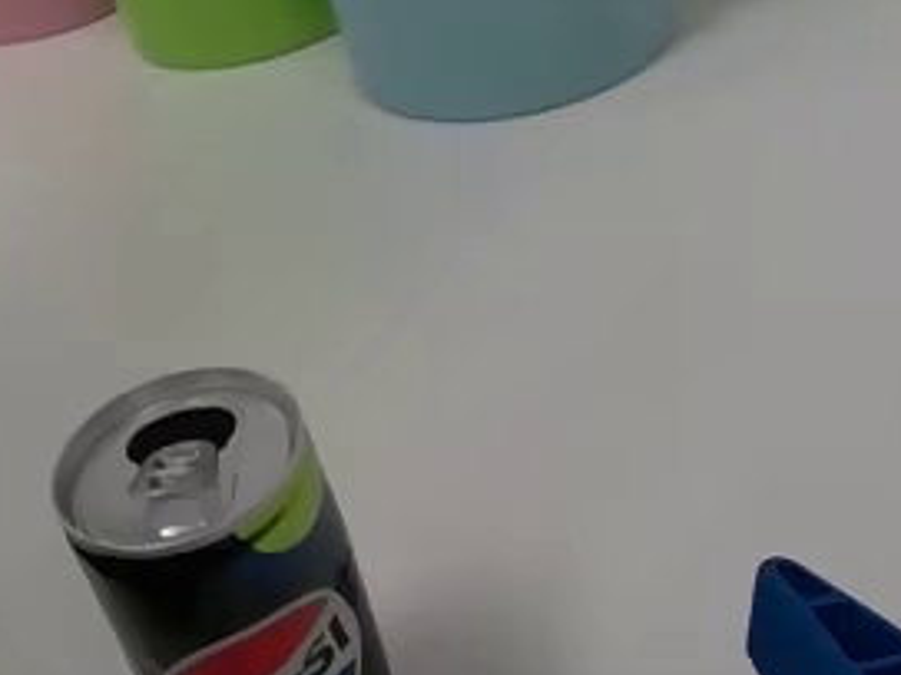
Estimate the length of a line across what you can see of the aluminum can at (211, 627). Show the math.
True size ~ 5.1 cm
Edges: (128, 661), (359, 569)
Size in the image = sqrt((359 - 128)**2 + (661 - 569)**2) = 249 px
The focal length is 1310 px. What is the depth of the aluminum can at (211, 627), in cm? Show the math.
Depth = focal length * true size / size in the image = 1310 * 5.1 / 249 = 26.8 cm
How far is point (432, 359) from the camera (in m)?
0.42
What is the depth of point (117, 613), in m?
0.25
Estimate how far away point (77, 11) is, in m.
0.76
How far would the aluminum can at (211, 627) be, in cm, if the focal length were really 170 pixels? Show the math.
Depth = focal length * true size / size in the image = 170 * 5.1 / 249 = 3.5 cm
